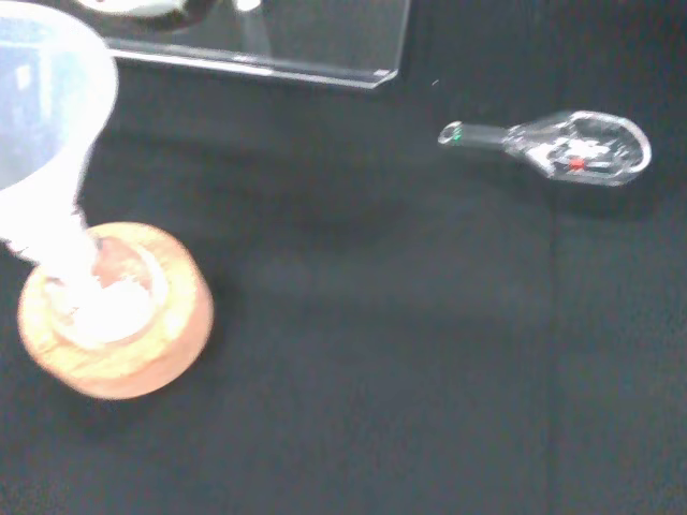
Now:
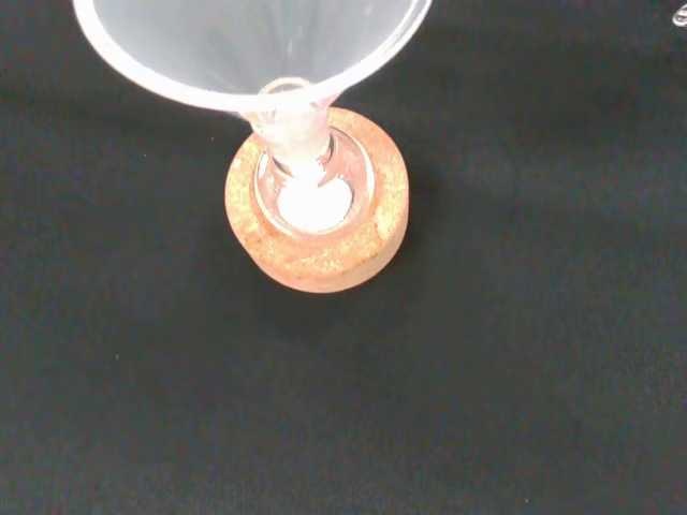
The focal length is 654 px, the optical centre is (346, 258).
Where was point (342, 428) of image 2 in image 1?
out of view
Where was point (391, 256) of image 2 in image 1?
[193, 356]
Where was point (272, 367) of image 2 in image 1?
[68, 477]
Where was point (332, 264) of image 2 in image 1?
[119, 367]
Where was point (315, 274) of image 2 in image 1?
[102, 378]
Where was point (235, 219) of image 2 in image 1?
[25, 333]
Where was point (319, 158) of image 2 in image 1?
[93, 268]
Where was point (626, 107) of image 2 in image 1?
[401, 213]
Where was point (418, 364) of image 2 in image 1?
[213, 460]
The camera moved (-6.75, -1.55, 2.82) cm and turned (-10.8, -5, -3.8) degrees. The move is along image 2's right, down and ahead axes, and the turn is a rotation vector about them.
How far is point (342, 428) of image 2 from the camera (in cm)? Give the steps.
Same point in image 1: out of view, so can't triangulate
Estimated depth ≈ 27.5 cm
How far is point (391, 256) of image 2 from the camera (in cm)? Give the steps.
Same point in image 1: (193, 356)
Lens distortion: small
With the camera's turn undone = (193, 356) rotated by (10.8, 5, 3.8) degrees = (251, 223)
Parallax in x = 251 - 391 = -140 px
Pixels from centre = 251 - 346 = -95 px
Depth = (focal length * move right - pixels from centre * move ahead) / parallax = (654 * (-6.75) - (-95) * 2.82) / (-140) = (-4414.5 - (-267.9)) / (-140) = -4146.6 / (-140) = 29.6 cm
